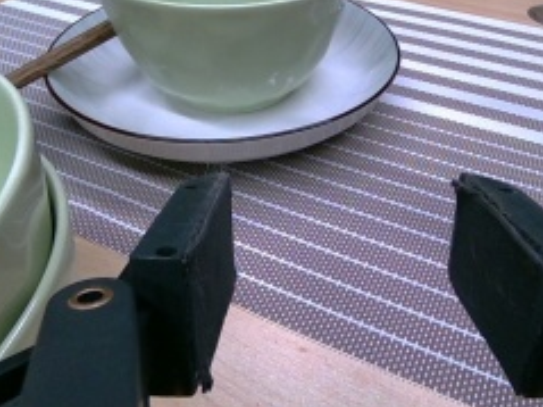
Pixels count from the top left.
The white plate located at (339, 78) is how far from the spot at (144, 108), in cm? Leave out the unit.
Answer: 10.7
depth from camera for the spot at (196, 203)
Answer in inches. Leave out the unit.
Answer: 3.4
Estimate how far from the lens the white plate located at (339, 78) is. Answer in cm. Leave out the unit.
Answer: 27.5
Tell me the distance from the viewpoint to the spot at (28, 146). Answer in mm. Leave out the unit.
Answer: 109
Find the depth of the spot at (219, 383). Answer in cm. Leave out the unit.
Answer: 15.7
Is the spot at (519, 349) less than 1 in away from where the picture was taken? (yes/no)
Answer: no
